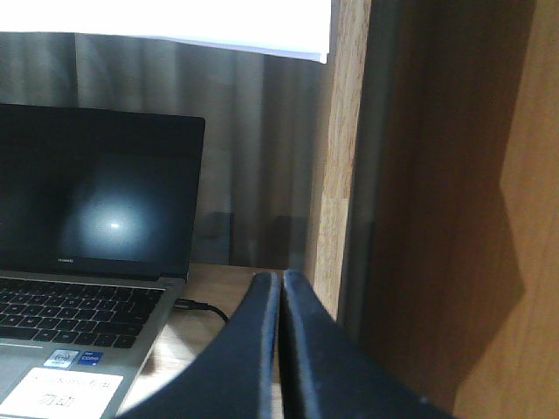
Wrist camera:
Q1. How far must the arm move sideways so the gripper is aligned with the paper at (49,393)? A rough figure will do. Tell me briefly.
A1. 18 cm to the left.

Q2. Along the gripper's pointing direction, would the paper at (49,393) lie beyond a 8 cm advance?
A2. yes

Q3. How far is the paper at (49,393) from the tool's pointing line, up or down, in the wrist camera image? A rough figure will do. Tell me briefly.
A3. 20 cm down in the tool frame.

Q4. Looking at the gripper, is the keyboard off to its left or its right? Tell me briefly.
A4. It's left for the keyboard.

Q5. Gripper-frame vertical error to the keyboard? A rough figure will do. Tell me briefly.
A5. It's 20 cm down.

